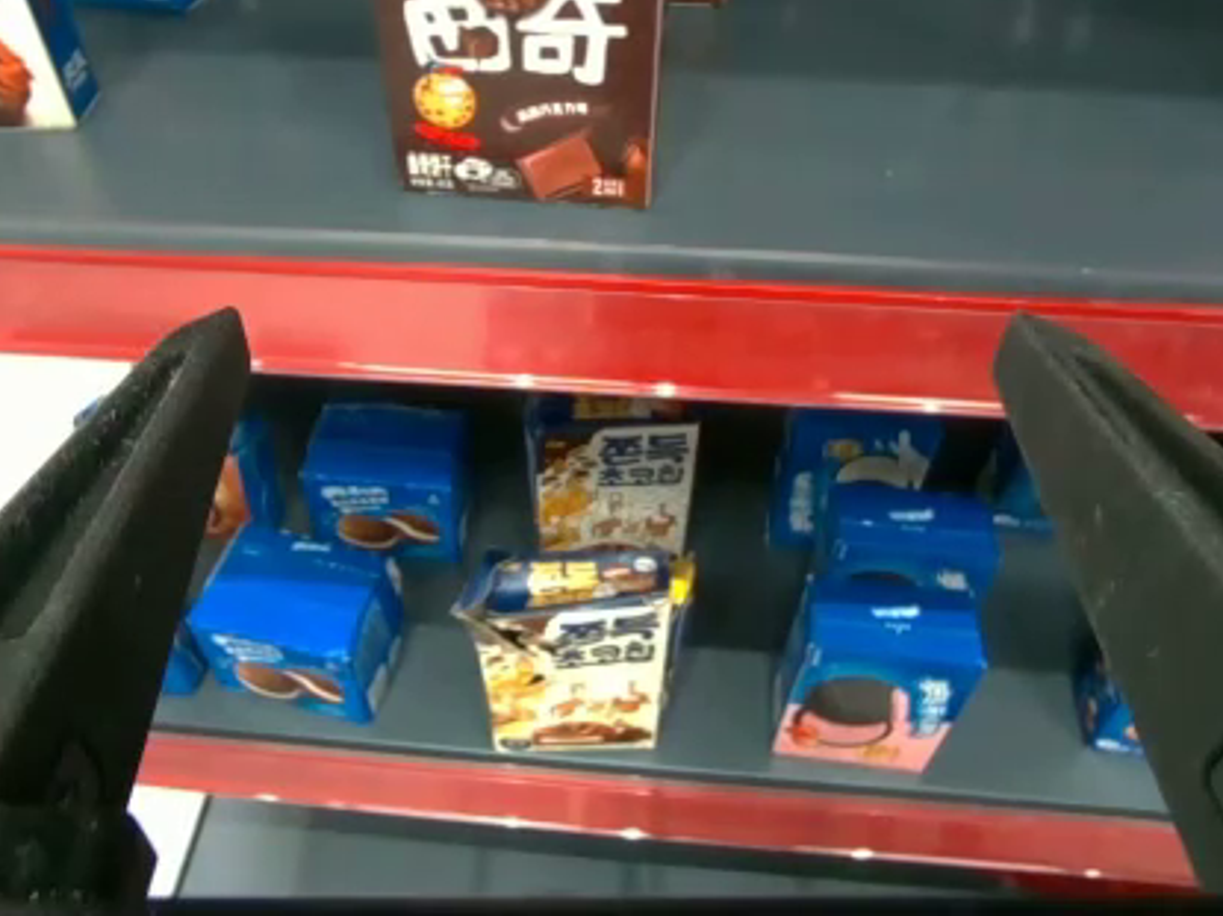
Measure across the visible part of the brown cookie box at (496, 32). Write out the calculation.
Real size ≈ 8.7 cm
Endpoints: (381, 32), (658, 32)
Size in pixels = 658 - 381 = 277 px
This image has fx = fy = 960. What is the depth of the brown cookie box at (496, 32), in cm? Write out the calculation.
Distance = focal length * real size / size in pixels = 960 * 8.7 / 277 = 30.2 cm
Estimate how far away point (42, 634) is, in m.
0.08
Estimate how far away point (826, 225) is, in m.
0.33
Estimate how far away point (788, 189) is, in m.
0.34
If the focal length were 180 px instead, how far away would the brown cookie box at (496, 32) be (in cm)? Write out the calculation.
Distance = focal length * real size / size in pixels = 180 * 8.7 / 277 = 5.7 cm
